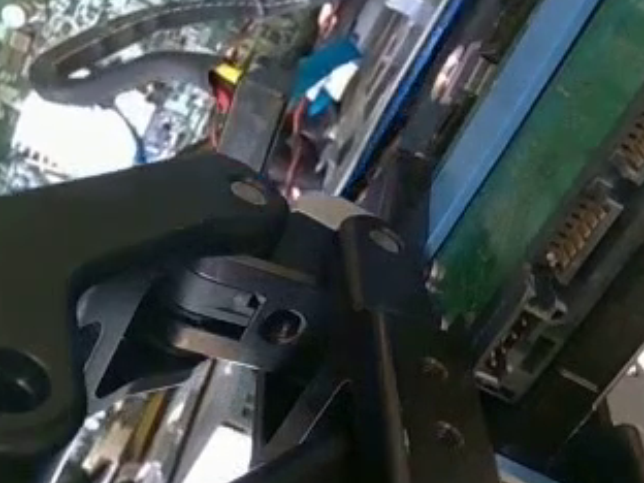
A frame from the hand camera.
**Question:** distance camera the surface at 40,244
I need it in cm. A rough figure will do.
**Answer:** 9 cm.

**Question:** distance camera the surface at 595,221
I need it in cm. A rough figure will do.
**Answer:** 10 cm.

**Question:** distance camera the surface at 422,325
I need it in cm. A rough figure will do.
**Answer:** 10 cm.

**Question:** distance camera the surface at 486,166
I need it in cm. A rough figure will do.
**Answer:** 13 cm.

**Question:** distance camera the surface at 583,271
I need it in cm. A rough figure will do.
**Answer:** 10 cm.

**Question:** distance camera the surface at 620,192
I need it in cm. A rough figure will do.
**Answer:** 10 cm.

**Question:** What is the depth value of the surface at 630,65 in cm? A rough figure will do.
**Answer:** 10 cm.

